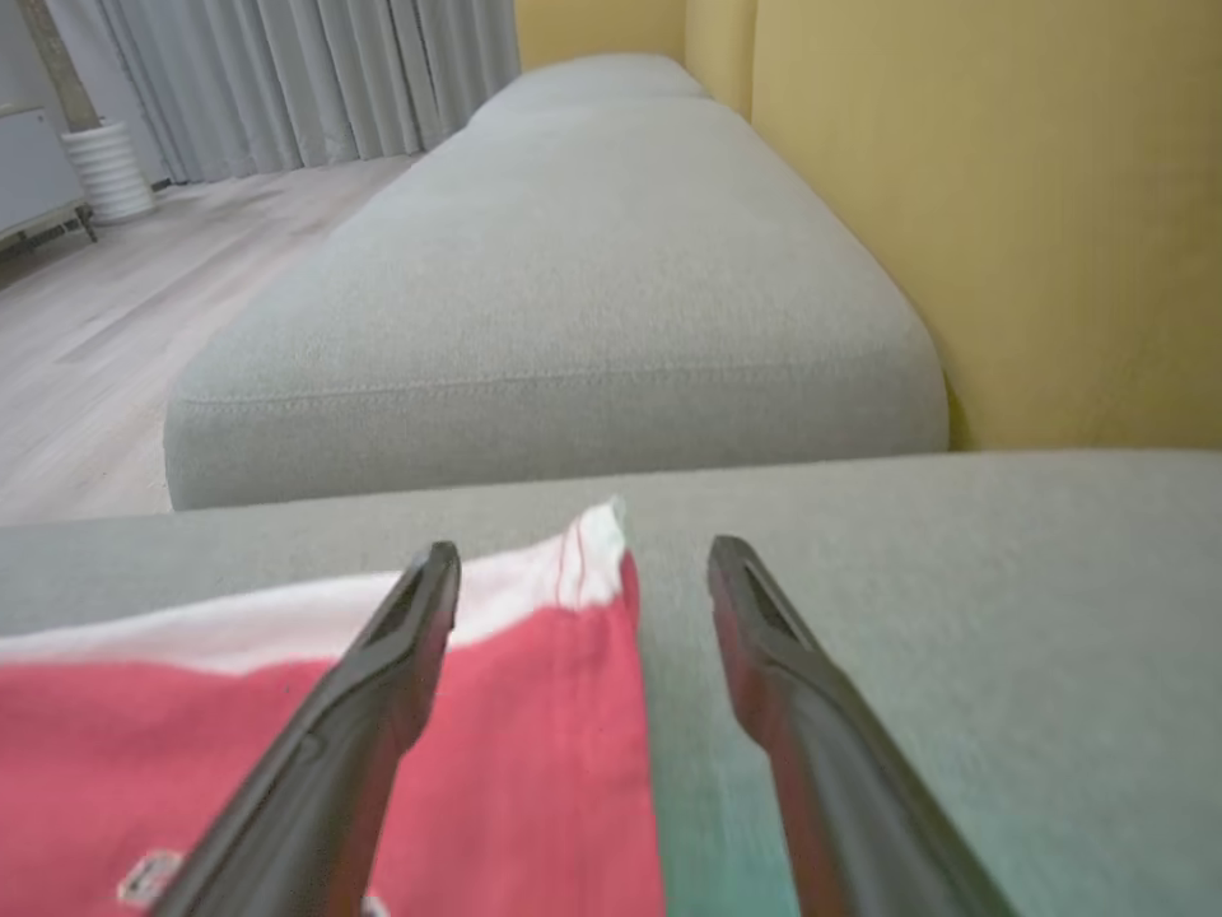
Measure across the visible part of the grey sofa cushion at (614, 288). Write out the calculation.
Actual span ≈ 49.2 cm
Edge pixels: (235, 318), (881, 268)
Apparent span = √((881 − 235)² + (318 − 268)²) = 648 px
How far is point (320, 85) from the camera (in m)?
2.952
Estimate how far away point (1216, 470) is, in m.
0.221
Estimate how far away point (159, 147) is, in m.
3.134
